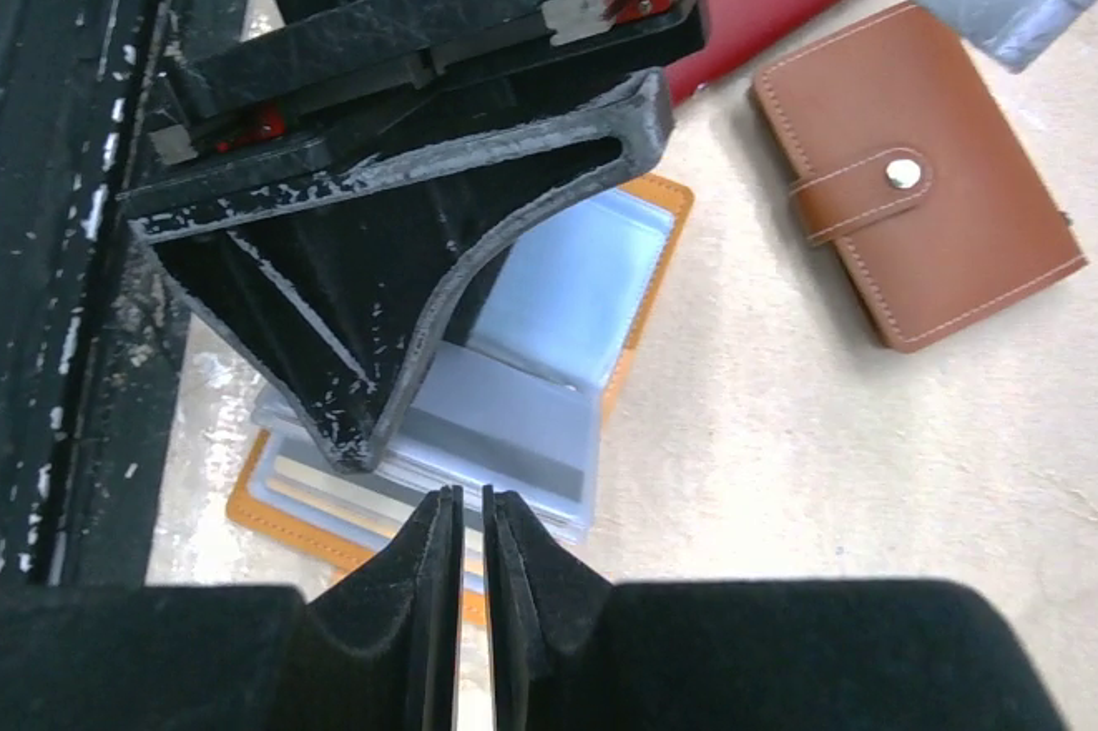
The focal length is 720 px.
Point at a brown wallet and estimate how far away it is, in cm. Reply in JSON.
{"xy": [917, 190], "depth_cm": 22.6}
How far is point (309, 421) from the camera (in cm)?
17.0
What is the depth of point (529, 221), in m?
0.11
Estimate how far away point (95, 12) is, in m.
0.25
